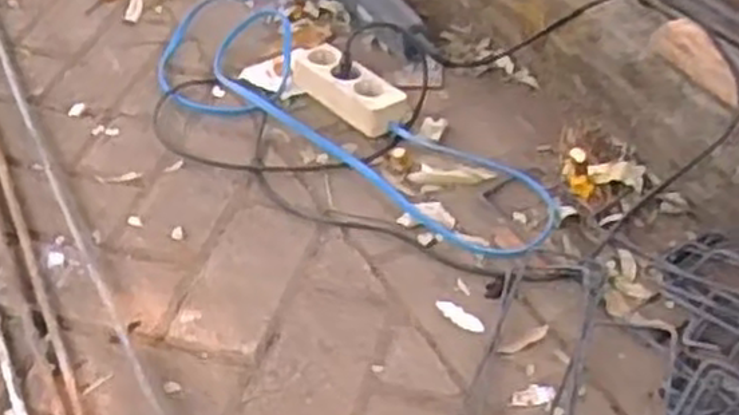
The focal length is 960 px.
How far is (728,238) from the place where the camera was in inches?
35.92

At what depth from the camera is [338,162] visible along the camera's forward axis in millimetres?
1038

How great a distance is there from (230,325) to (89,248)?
0.604ft

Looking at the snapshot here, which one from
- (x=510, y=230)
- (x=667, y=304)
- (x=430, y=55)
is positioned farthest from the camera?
(x=430, y=55)

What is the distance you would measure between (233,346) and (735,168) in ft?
1.592

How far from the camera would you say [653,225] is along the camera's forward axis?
3.122 ft

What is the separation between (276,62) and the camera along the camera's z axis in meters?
1.152

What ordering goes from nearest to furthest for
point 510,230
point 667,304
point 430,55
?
point 667,304, point 510,230, point 430,55

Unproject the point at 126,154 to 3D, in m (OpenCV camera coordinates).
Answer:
(-0.275, -0.060, 1.071)

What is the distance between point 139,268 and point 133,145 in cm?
19.5

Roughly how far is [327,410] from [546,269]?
0.811 ft

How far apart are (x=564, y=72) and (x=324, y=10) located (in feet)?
1.088

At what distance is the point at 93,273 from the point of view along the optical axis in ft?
3.071

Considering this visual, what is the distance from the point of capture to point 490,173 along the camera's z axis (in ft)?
3.277

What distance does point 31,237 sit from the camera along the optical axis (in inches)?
38.56

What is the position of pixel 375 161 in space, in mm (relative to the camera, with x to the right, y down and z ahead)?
(6, -50, 1039)

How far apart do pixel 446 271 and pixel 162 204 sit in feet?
1.026

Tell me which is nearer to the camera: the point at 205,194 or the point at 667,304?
the point at 667,304

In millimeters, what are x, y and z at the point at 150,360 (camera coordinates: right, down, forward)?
(-199, 139, 865)

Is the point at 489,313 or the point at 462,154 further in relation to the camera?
the point at 462,154

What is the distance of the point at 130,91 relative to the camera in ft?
3.779

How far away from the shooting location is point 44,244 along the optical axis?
3.183 ft

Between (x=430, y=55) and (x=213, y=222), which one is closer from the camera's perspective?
(x=213, y=222)
